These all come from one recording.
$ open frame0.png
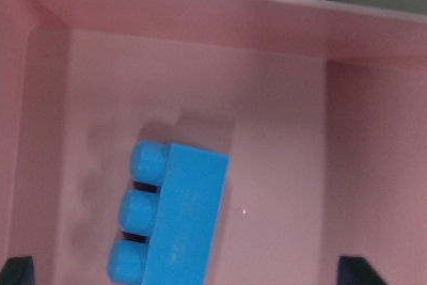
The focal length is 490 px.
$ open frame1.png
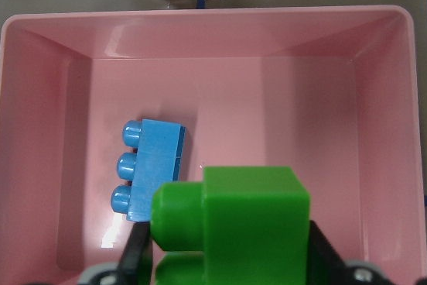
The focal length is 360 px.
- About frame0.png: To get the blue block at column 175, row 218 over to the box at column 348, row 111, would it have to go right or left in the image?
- right
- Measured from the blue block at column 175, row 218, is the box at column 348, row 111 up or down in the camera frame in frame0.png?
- up
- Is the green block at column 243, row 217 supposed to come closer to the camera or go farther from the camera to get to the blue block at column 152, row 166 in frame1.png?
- farther
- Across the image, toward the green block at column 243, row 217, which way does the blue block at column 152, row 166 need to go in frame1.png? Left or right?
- right
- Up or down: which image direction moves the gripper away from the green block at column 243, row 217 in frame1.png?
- down
